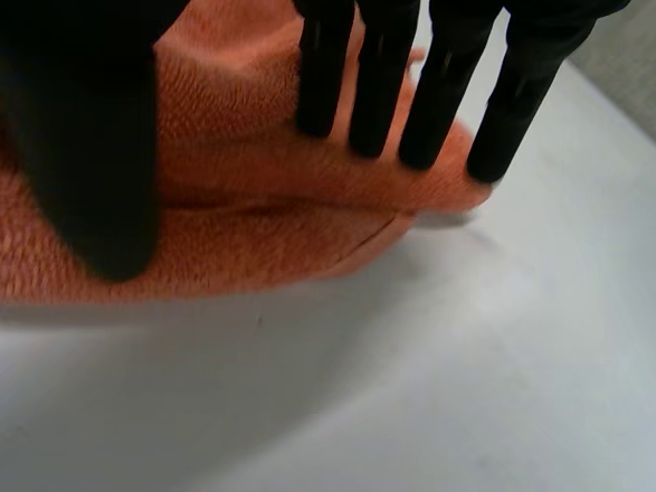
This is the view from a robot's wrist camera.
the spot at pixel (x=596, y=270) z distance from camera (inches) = 12
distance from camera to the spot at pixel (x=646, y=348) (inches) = 10
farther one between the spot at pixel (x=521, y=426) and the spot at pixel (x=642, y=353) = spot at pixel (x=642, y=353)
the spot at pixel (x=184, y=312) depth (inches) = 6
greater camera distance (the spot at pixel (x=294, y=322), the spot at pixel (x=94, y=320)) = spot at pixel (x=294, y=322)
